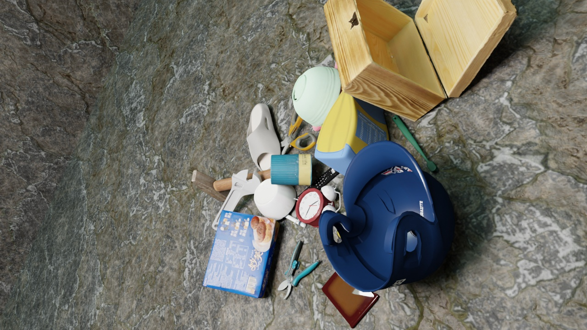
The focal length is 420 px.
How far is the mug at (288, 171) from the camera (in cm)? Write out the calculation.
Edge pixels: (270, 169), (312, 169)
Real size across the line of sight ≈ 11.1 cm
Size in the image = 312 - 270 = 42 px
Distance from the camera = focal length · real size / size in the image = 420 · 11.1 / 42 = 111.0 cm
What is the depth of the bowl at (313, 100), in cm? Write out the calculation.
Edge pixels: (333, 67), (304, 120)
Real size across the line of sight ≈ 14.7 cm
Size in the image = √((333 - 304)² + (120 - 67)²) = 60 px
Distance from the camera = focal length · real size / size in the image = 420 · 14.7 / 60 = 102.9 cm
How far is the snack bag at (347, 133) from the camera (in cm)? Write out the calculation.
Edge pixels: (370, 104), (335, 170)
Real size across the line of sight ≈ 17.6 cm
Size in the image = √((370 - 335)² + (170 - 104)²) = 75 px
Distance from the camera = focal length · real size / size in the image = 420 · 17.6 / 75 = 98.6 cm
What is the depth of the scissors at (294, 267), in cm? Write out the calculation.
Edge pixels: (320, 260), (284, 299)
Real size across the line of sight ≈ 13.1 cm
Size in the image = √((320 - 284)² + (299 - 260)²) = 53 px
Distance from the camera = focal length · real size / size in the image = 420 · 13.1 / 53 = 103.8 cm
